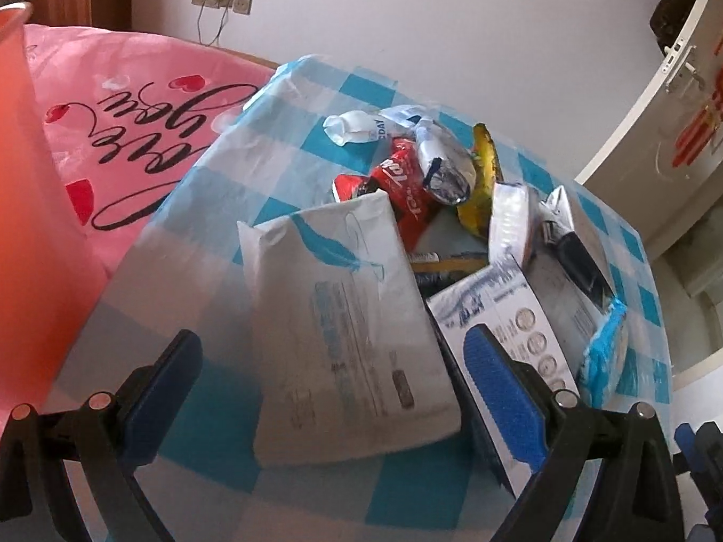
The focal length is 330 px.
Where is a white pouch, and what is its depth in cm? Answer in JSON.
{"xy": [342, 317], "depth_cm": 15.5}
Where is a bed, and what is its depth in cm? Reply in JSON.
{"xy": [150, 104], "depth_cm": 38.5}
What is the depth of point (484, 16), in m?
0.929
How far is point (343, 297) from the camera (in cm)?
16.0
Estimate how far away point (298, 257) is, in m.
0.168
